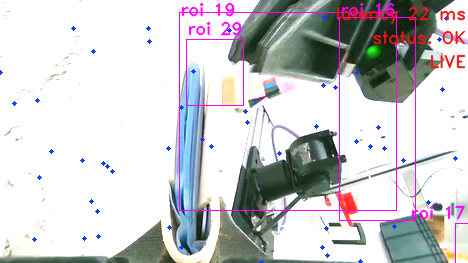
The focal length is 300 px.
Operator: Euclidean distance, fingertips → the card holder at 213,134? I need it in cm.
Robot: 7.1
